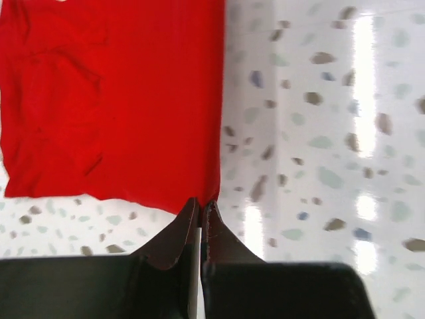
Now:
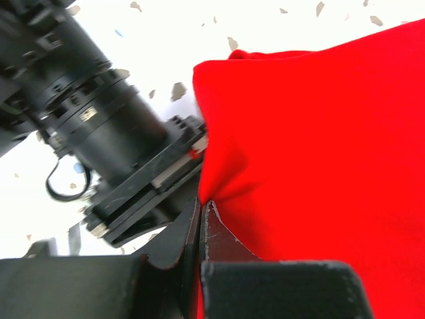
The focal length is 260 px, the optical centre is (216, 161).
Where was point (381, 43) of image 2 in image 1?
out of view
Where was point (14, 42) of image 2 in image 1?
moved
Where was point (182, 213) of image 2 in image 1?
on the gripper
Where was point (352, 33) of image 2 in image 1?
out of view
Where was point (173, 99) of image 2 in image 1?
out of view
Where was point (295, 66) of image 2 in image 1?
out of view
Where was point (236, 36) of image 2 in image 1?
out of view
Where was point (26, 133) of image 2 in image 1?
out of view
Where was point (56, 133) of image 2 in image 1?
out of view
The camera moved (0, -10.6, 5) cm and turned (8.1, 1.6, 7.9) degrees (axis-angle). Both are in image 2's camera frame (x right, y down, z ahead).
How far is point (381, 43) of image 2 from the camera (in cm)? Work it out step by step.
In image 1: out of view, so can't triangulate
Estimated depth ~ 18.8 cm
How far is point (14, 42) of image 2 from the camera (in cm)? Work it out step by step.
In image 1: it moved, so can't triangulate
Estimated depth ~ 12.1 cm
